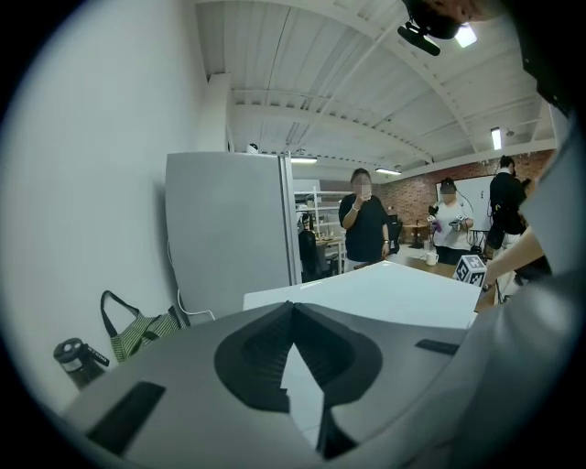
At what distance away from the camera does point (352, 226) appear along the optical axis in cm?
123.1

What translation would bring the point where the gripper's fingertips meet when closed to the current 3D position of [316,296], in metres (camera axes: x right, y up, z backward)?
(0.038, -0.079, -0.152)

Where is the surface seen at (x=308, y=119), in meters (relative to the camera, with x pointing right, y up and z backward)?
(0.239, 1.829, -1.893)

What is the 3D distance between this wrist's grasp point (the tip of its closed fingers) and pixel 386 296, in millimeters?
224

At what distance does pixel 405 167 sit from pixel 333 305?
19.073ft

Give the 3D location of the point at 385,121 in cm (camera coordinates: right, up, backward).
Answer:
(175.5, 211.1, -193.9)

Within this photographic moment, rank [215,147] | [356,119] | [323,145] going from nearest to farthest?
[215,147] < [356,119] < [323,145]

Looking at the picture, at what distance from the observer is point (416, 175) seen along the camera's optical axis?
3.656 metres

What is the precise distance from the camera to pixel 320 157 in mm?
3667

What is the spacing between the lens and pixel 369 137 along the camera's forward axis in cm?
232.5

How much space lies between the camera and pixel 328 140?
278.3 cm

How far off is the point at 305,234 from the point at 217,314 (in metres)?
1.232

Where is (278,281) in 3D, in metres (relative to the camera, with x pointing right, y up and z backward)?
(-0.074, -0.255, -0.668)

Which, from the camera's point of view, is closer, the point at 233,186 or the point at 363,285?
the point at 363,285

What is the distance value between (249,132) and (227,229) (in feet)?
8.732

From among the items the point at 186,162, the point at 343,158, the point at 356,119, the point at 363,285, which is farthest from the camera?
the point at 343,158

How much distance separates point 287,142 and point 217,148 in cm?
224.8

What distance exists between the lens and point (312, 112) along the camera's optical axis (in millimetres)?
1866

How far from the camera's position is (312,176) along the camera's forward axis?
13.109ft

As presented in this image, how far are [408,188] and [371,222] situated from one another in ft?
15.420

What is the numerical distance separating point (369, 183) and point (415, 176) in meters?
4.640

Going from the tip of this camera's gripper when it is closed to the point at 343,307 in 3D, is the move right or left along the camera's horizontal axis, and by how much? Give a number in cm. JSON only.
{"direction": "right", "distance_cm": 8.2}

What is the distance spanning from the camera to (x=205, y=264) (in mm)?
516

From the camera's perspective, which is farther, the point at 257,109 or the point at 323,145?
the point at 323,145

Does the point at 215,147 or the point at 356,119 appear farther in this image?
the point at 356,119

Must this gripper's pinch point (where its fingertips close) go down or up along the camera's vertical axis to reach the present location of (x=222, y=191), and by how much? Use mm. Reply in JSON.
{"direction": "up", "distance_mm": 219}

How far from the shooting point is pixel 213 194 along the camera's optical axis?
1.701 feet
